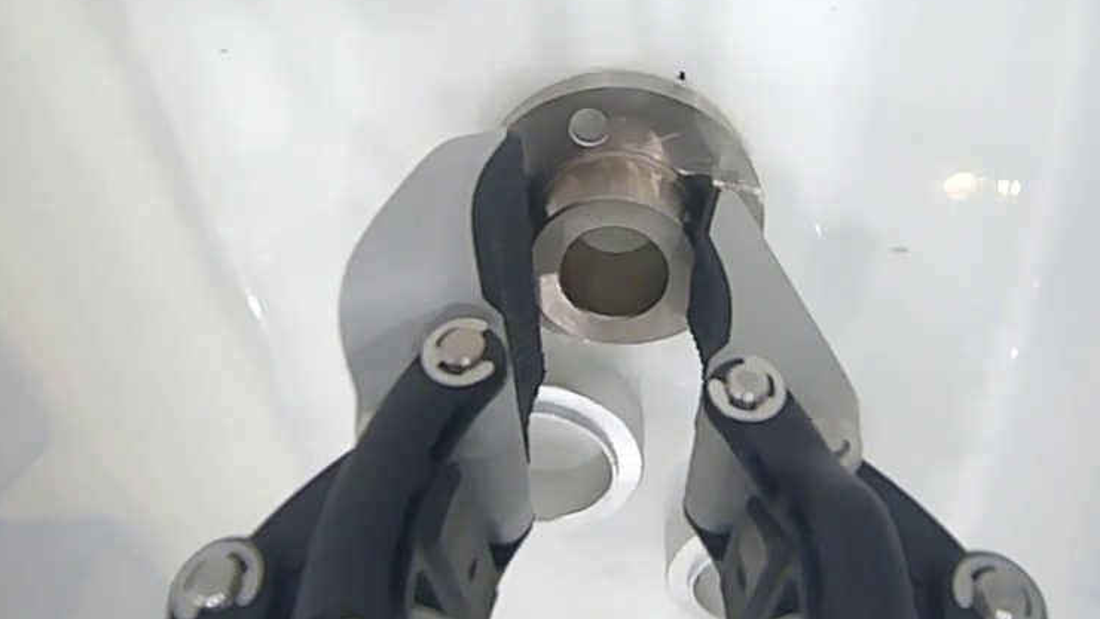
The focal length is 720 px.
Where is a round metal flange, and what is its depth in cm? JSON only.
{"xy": [608, 146], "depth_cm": 13.0}
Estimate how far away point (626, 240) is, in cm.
13.3
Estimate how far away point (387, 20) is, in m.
0.131
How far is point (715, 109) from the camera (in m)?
0.134
